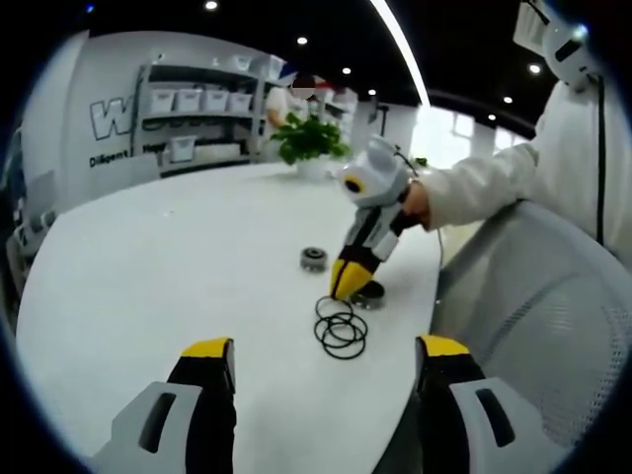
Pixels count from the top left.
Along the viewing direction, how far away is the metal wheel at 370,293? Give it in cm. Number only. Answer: 24
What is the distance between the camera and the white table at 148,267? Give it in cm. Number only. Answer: 24
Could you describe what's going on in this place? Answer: A person in a light-coloured sleeve is holding a handheld gripper over a big table where some thin rings and small round metallic parts lie. Two jaws of another gripper show at the bottom of the view. Behind the table are a leafy green plant, shelves of bins, and someone else in the background.
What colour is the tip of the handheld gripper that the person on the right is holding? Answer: Yellow, with black above it
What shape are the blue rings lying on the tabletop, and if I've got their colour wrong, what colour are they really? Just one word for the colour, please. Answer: Black
